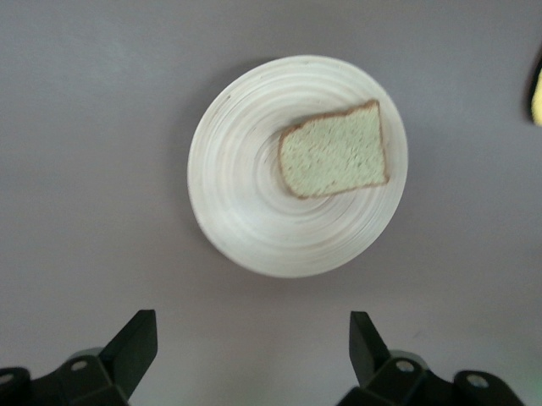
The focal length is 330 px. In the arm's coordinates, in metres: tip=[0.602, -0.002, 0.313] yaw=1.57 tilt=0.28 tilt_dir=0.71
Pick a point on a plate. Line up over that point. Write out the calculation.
Plate: at (237, 194)
Where the gripper would land: (223, 189)
Error right in the picture ~ 0.018 m
Error up in the picture ~ -0.010 m
Picture right, in the arm's axes = (cos(yaw), sin(yaw)) = (cos(1.57), sin(1.57)) = (0.001, 1.000)
Picture up, in the arm's axes = (-sin(yaw), cos(yaw)) = (-1.000, 0.001)
Move = error right * picture right + error up * picture up = 0.018 * (0.001, 1.000) + (-0.010) * (-1.000, 0.001) = (0.010, 0.018) m
Target = tip + move = (0.602, -0.002) + (0.010, 0.018) = (0.612, 0.016) m
Distance to move = sqrt(0.010**2 + 0.018**2) = 0.021 m
Lined up before the move (within 0.02 m)? 0.021 >= 0.02, so no
